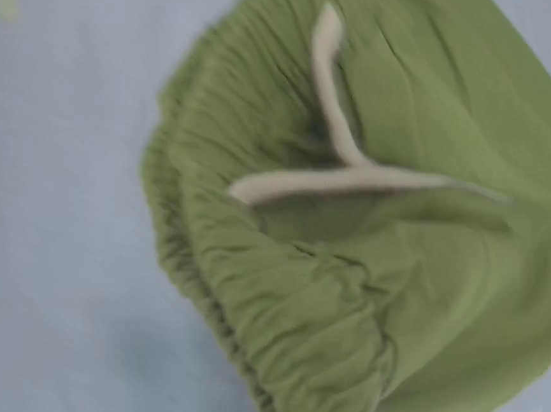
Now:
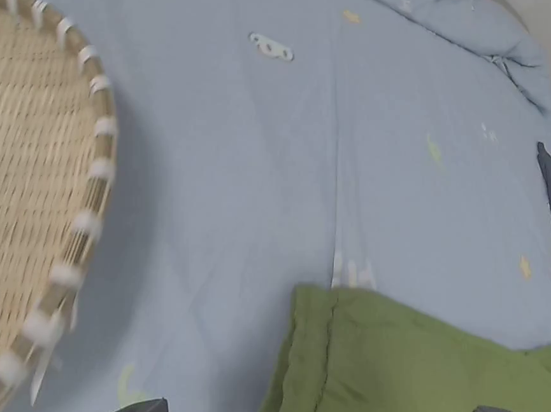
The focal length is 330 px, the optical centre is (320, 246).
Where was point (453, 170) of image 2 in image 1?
out of view
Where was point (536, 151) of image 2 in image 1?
out of view
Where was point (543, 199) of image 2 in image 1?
out of view
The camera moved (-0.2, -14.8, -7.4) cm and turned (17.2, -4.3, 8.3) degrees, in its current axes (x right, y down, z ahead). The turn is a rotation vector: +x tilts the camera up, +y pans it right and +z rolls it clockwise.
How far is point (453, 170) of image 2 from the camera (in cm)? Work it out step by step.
Match in image 1: out of view, so can't triangulate
Estimated depth ≈ 41.2 cm
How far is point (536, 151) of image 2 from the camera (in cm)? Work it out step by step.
Match in image 1: out of view, so can't triangulate
Estimated depth ≈ 64.0 cm
